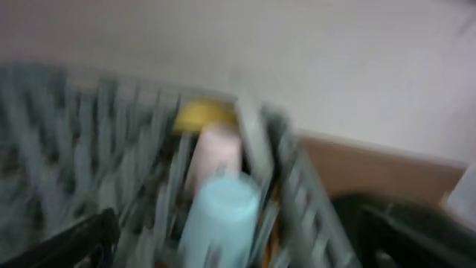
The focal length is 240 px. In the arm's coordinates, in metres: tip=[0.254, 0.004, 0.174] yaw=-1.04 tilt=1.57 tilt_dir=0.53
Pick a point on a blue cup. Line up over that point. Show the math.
Blue cup: at (219, 219)
Where the gripper would land: below the image
Gap right in the image ≈ 0.003 m
Gap up in the image ≈ 0.082 m
Image right, in the arm's axes = (cos(yaw), sin(yaw)) = (cos(-1.04), sin(-1.04)) = (0.506, -0.862)
Image up, in the arm's axes = (-sin(yaw), cos(yaw)) = (0.862, 0.506)
Move = gap right × image right + gap up × image up = 0.003 × (0.506, -0.862) + 0.082 × (0.862, 0.506) = (0.072, 0.039) m
New position = tip + move = (0.254, 0.004) + (0.072, 0.039) = (0.326, 0.043) m
Distance to move = √(0.072² + 0.039²) = 0.082 m
Lined up to begin with (within 0.02 m)? 0.082 ≥ 0.02, so no
